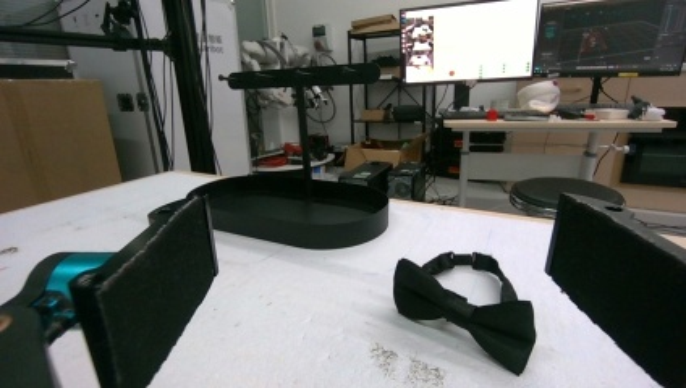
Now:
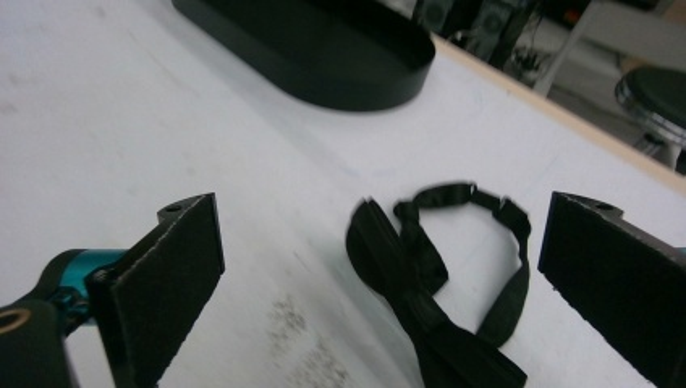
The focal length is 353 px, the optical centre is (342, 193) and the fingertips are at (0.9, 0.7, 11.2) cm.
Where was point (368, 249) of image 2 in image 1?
[413, 292]
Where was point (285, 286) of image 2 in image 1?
[371, 340]
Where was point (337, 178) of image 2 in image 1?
[366, 279]
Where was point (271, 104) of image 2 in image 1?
[297, 255]
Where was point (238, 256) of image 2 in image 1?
[331, 335]
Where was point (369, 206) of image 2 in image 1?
[404, 261]
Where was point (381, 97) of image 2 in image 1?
[365, 230]
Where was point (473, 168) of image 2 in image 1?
[446, 249]
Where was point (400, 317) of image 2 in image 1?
[450, 318]
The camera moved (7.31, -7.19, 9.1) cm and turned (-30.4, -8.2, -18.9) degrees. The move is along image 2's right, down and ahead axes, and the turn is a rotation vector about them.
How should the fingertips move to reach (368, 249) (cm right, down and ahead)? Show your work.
Match in image 1: (413, 292)
Lens distortion: small
Corrected for the turn = (413, 292) rotated by (30.4, 8.2, 18.9) degrees = (460, 130)
Shift in y = 130 - 249 = -119 px
Pixels from centre = 130 - 193 = -63 px
Depth = (focal length · move down - pixels from centre · move ahead) / shift = (353 · (-7.19) - (-63) · 9.1) / (-119) = (-2538.07 - (-573.3)) / (-119) = -1964.77 / (-119) = 16.5 cm
Right of the camera = (x - centre x) · depth / focal length = (368 - 342) · 16.5 / 353 = 1.2 cm
Down from the camera = (y - centre y) · depth / focal length = (249 - 193) · 16.5 / 353 = 2.6 cm
From the fingertips = (right, down, depth) - fingertips = (1.2, 2.6, 16.5) - (0.9, 0.7, 11.2) = (0.3, 1.9, 5.3) cm
Between the fingers? no
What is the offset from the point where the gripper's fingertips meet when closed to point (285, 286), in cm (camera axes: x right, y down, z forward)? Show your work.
Match in image 1: (371, 340)
Lens distortion: small
Corrected for the turn = (371, 340) rotated by (30.4, 8.2, 18.9) degrees = (402, 158)
Shift in y = 158 - 286 = -128 px
Pixels from centre = 158 - 193 = -35 px
Depth = (focal length · move down - pixels from centre · move ahead) / shift = (353 · (-7.19) - (-35) · 9.1) / (-128) = (-2538.07 - (-318.5)) / (-128) = -2219.57 / (-128) = 17.3 cm
Right of the camera = (x - centre x) · depth / focal length = (285 - 342) · 17.3 / 353 = -2.8 cm
Down from the camera = (y - centre y) · depth / focal length = (286 - 193) · 17.3 / 353 = 4.6 cm
From the fingertips = (right, down, depth) - fingertips = (-2.8, 4.6, 17.3) - (0.9, 0.7, 11.2) = (-3.7, 3.9, 6.1) cm
Between the fingers? no
